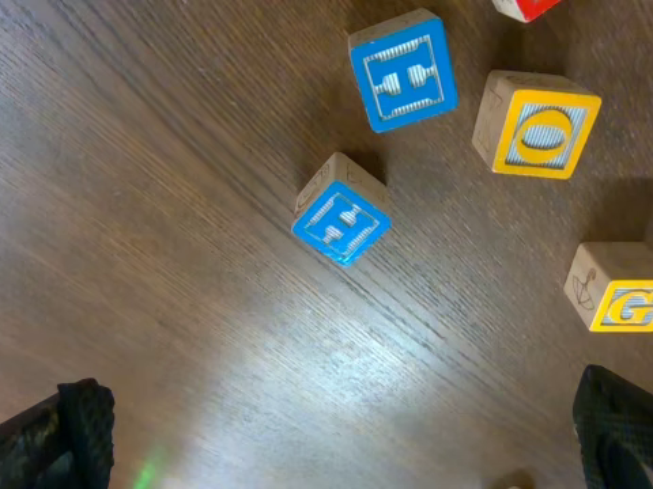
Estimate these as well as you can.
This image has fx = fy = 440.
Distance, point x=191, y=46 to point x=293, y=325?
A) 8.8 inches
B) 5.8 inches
B
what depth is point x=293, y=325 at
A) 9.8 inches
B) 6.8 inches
A
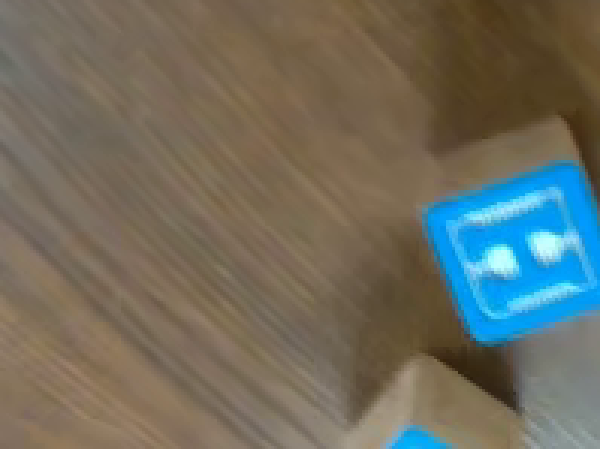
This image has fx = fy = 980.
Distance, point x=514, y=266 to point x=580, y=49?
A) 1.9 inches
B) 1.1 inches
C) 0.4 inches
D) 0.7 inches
A
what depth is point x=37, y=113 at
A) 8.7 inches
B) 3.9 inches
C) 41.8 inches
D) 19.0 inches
A
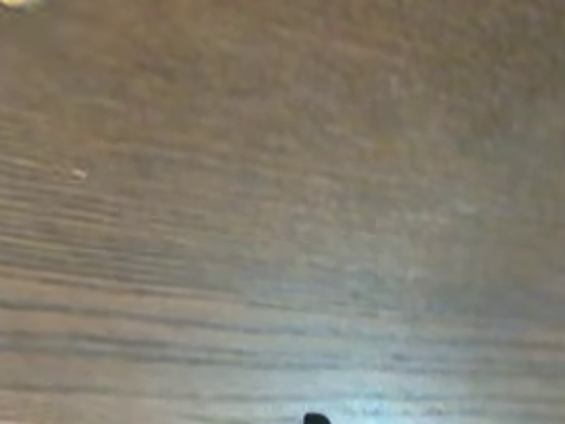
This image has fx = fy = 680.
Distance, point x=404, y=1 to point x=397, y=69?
0.6 inches.
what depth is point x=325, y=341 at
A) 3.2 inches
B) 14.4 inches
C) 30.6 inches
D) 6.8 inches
D
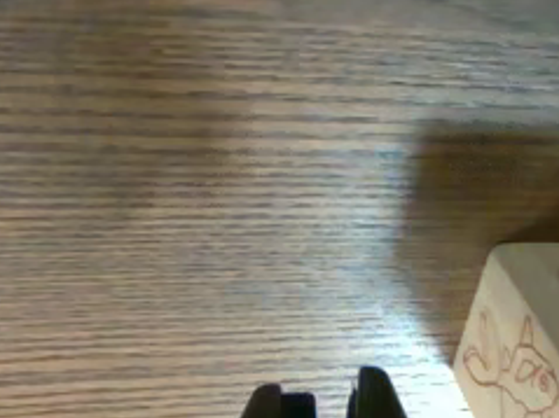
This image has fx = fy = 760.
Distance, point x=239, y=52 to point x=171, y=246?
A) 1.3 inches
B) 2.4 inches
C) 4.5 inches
A
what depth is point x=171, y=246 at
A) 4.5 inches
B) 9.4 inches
A
